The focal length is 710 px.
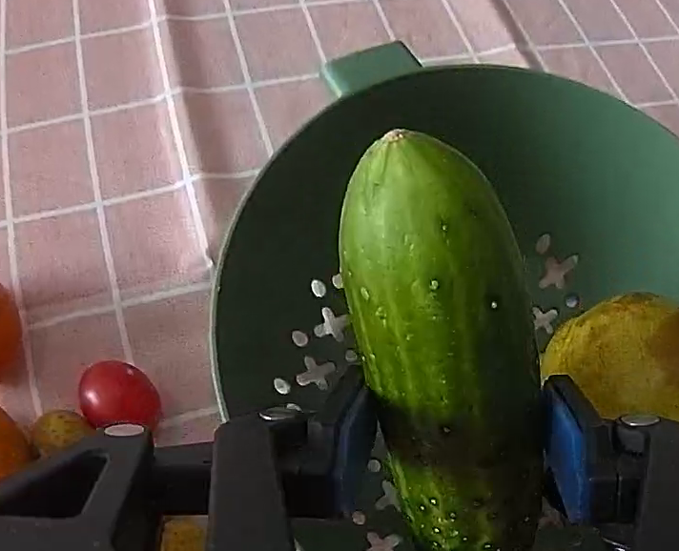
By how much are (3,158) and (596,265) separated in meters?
0.247

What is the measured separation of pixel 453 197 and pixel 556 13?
30.6 cm

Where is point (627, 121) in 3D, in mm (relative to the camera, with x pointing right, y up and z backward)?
(99, 53, -228)

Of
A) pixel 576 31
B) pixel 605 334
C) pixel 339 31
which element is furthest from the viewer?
pixel 576 31

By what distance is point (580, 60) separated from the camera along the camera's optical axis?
1.154ft

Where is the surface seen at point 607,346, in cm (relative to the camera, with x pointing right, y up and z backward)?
(7.0, -2.0, -17.8)

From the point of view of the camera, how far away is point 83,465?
0.300ft

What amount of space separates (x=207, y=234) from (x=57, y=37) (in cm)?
13.0

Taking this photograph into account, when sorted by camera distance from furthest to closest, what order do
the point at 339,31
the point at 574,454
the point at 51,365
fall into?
the point at 339,31
the point at 51,365
the point at 574,454

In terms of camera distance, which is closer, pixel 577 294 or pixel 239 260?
pixel 239 260

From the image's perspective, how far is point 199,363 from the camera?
254 millimetres

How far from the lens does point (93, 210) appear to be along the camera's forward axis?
0.893ft

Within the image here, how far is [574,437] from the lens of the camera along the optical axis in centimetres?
10.9

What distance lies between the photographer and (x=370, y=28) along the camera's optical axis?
0.336 meters

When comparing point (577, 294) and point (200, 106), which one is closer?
point (577, 294)

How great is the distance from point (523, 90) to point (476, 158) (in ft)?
0.095

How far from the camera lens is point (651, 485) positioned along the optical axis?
0.079 meters

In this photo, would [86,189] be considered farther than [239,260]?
Yes

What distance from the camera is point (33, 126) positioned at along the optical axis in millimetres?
283

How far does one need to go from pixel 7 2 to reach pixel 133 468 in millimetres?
304

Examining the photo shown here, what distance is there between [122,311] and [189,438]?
53 mm

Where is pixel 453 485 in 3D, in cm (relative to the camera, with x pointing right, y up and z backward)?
(2.0, -3.9, -12.6)

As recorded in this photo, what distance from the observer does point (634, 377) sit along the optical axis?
0.562 feet
